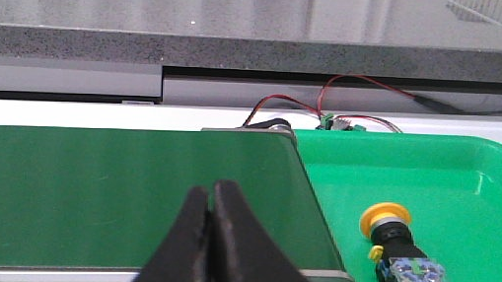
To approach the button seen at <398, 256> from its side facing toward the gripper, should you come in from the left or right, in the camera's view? left
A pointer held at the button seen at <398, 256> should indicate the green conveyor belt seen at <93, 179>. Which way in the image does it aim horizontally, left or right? left
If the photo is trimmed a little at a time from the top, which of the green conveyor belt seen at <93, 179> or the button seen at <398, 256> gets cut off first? the green conveyor belt
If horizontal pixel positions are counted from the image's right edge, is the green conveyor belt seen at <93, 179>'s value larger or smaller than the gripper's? larger
